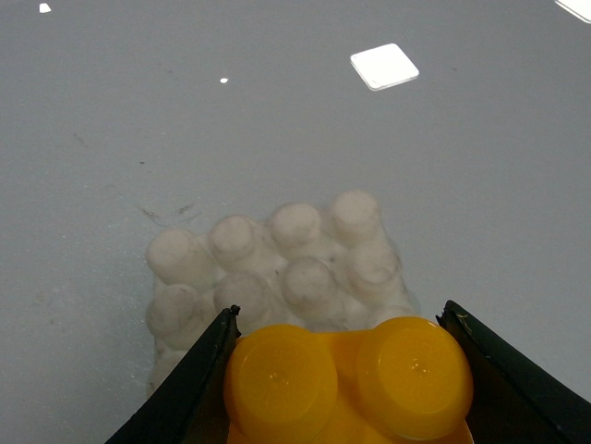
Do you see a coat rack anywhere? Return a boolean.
false
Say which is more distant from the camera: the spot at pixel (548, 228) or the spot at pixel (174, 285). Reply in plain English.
The spot at pixel (548, 228), it's more distant.
